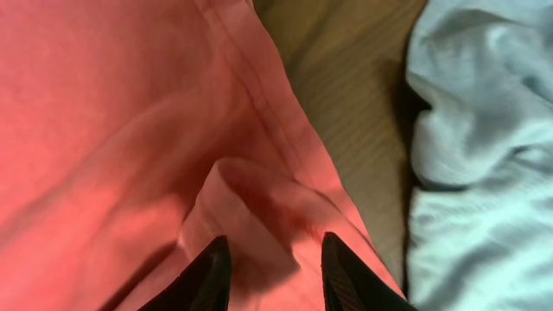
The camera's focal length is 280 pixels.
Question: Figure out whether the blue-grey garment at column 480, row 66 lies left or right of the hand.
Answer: Right.

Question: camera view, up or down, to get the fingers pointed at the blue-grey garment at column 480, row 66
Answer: Up.

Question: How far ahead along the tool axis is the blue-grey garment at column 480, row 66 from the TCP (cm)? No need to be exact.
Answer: 4 cm.

